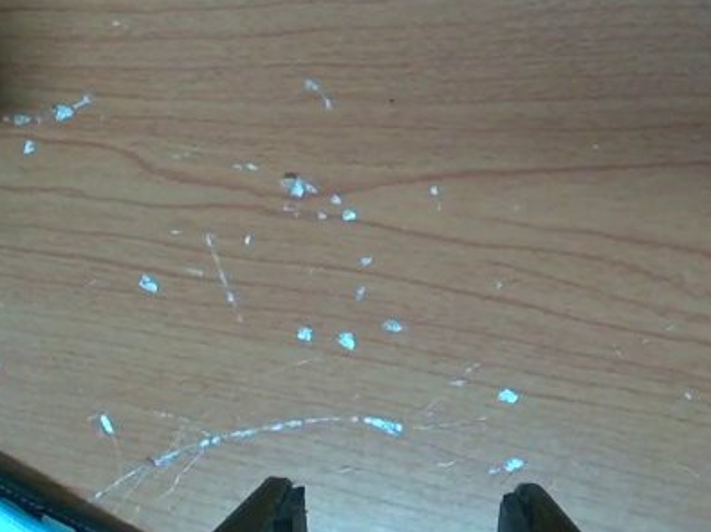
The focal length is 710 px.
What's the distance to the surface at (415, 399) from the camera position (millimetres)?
Approximately 186 mm.
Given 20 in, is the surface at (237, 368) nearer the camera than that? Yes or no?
Yes.
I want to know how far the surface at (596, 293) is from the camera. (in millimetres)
Looks like 168 mm.
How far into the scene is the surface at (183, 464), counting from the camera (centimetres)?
About 21.2 cm.
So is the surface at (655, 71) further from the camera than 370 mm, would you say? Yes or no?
No.
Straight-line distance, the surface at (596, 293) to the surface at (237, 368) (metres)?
About 0.101 m apart.
